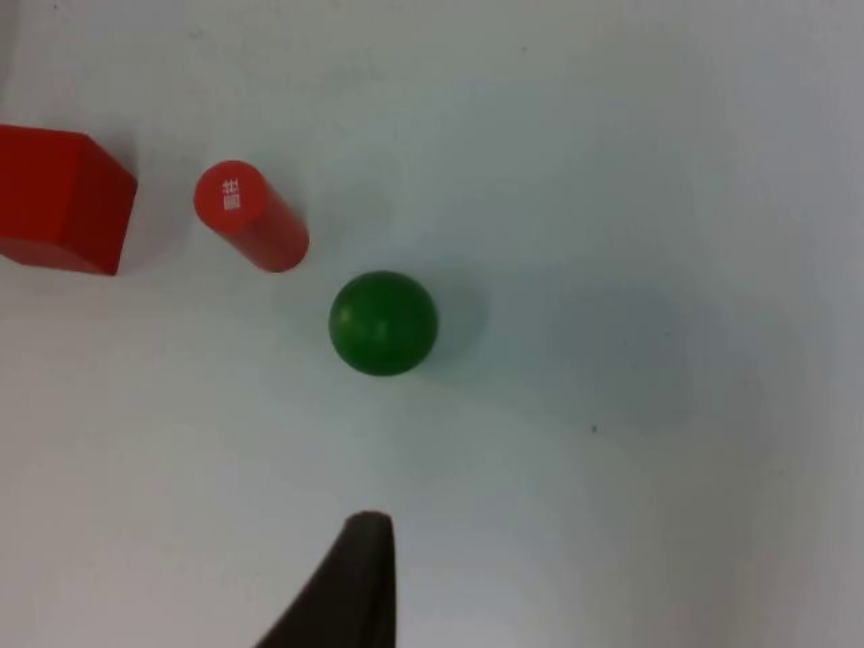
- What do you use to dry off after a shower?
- A towel
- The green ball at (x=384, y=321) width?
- 4.4 cm
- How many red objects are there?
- There are two red objects.
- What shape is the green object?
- The green object is a sphere.
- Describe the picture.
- A red block, a red cylinder and a green ball sit on a pale surface, with a dark gripper finger at the bottom edge.
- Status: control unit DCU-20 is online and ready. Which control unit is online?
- The control unit online is DCU-20.
